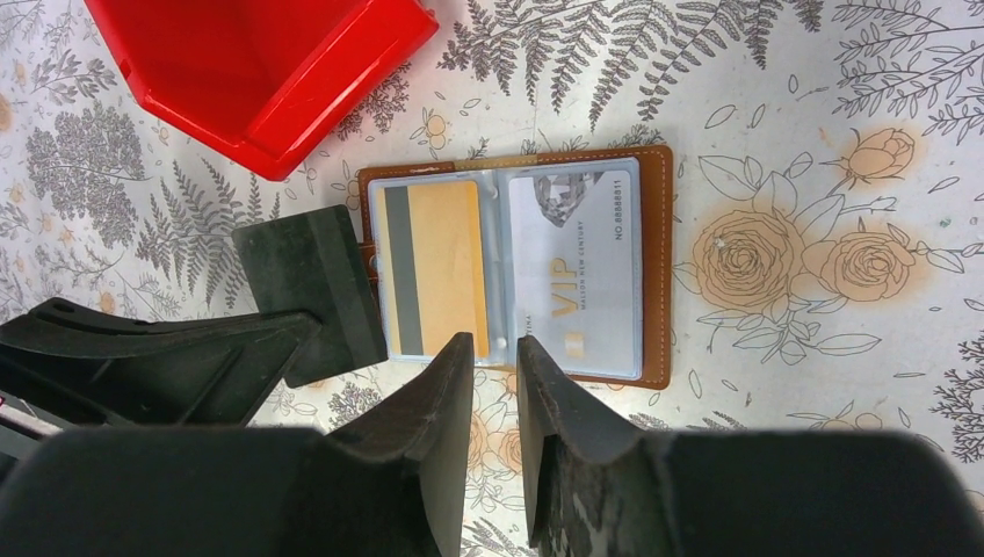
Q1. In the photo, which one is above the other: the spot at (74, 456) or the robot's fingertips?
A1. The robot's fingertips

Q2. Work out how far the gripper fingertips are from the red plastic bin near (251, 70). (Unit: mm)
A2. About 225 mm

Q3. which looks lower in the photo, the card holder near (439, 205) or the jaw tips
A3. The jaw tips

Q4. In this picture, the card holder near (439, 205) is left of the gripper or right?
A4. Left

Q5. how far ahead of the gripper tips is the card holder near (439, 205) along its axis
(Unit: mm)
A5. About 99 mm

